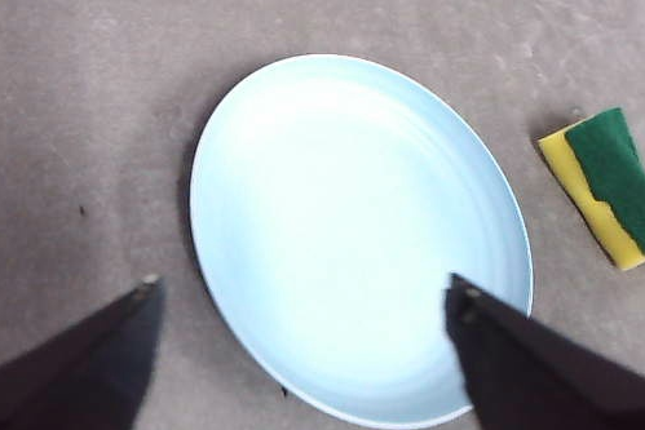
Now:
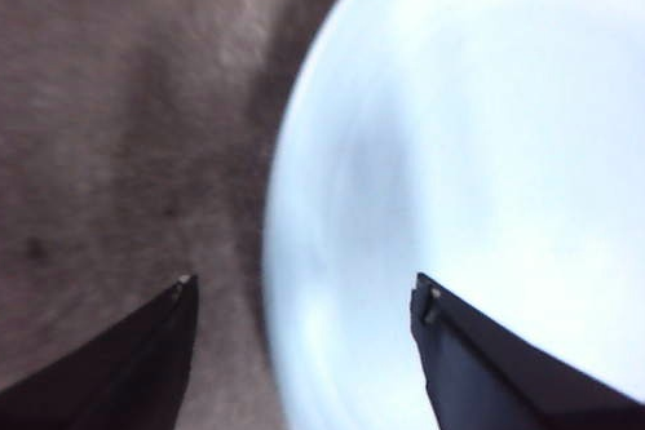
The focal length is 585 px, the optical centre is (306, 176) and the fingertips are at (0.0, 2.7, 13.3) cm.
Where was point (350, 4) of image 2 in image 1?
[227, 110]
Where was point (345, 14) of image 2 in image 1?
[225, 114]
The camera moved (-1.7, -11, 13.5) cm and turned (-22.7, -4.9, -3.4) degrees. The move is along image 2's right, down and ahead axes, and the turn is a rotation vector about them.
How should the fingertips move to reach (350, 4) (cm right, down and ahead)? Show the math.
Match in image 1: (227, 110)
Lens distortion: small
Corrected for the turn = (227, 110) rotated by (22.7, 4.9, 3.4) degrees = (283, -152)
Parallax in y = -152 - 4 = -156 px
Pixels from centre = -152 - 176 = -328 px
Depth = (focal length · move down - pixels from centre · move ahead) / parallax = (585 · (-11) - (-328) · 13.5) / (-156) = (-6435 - (-4428)) / (-156) = -2007 / (-156) = 12.9 cm
Right of the camera = (x - centre x) · depth / focal length = (350 - 306) · 12.9 / 585 = 1.0 cm
Down from the camera = (y - centre y) · depth / focal length = (4 - 176) · 12.9 / 585 = -3.8 cm
From the fingertips = (right, down, depth) - fingertips = (1.0, -3.8, 12.9) - (0.0, 2.7, 13.3) = (1.0, -6.5, -0.4) cm
Between the fingers? no
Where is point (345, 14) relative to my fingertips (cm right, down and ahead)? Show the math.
Match in image 1: (225, 114)
Lens distortion: small
Corrected for the turn = (225, 114) rotated by (22.7, 4.9, 3.4) degrees = (281, -147)
Parallax in y = -147 - 14 = -161 px
Pixels from centre = -147 - 176 = -323 px
Depth = (focal length · move down - pixels from centre · move ahead) / parallax = (585 · (-11) - (-323) · 13.5) / (-161) = (-6435 - (-4360.5)) / (-161) = -2074.5 / (-161) = 12.9 cm
Right of the camera = (x - centre x) · depth / focal length = (345 - 306) · 12.9 / 585 = 0.9 cm
Down from the camera = (y - centre y) · depth / focal length = (14 - 176) · 12.9 / 585 = -3.6 cm
From the fingertips = (right, down, depth) - fingertips = (0.9, -3.6, 12.9) - (0.0, 2.7, 13.3) = (0.9, -6.3, -0.4) cm
Between the fingers? no
